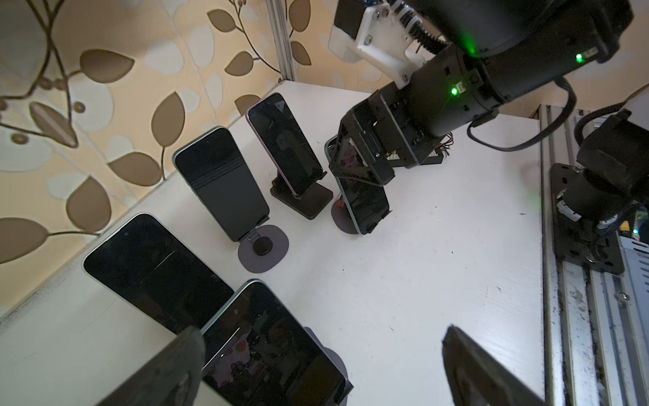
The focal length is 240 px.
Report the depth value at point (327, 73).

79.3 cm

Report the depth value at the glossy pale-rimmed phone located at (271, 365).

19.6 cm

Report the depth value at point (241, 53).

67.1 cm

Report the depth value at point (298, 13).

71.1 cm

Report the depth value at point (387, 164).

21.5 cm

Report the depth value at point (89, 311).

37.0 cm

